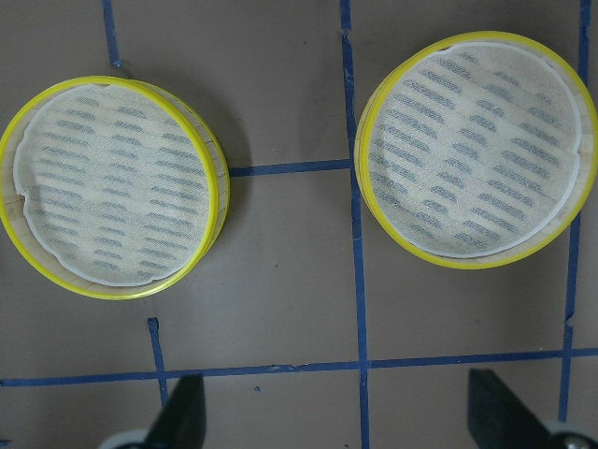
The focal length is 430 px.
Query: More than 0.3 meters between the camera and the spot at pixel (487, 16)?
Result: Yes
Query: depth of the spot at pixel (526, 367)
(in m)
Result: 0.510 meters
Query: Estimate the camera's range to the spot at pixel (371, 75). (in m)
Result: 0.449 meters
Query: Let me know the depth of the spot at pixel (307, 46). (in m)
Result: 0.444 meters
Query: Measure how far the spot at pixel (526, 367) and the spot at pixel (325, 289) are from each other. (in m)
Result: 0.255 meters
